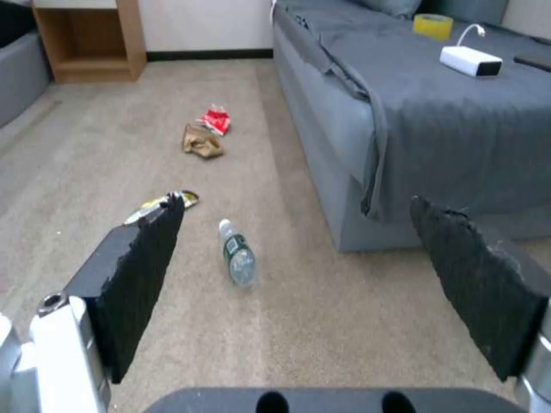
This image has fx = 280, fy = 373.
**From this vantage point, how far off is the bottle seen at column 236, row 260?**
610 mm.

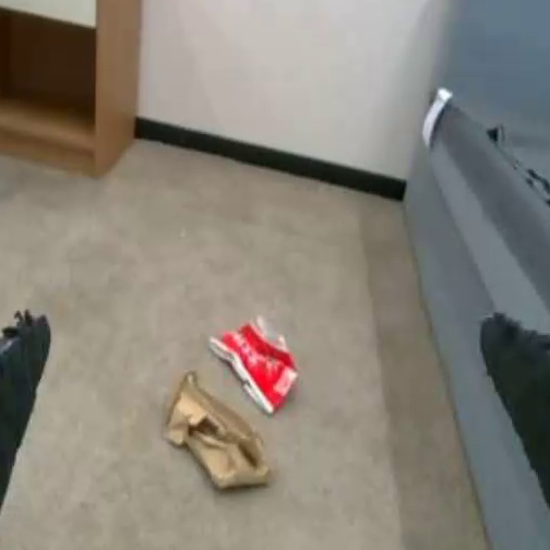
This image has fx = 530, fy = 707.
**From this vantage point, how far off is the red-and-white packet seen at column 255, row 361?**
871 mm.

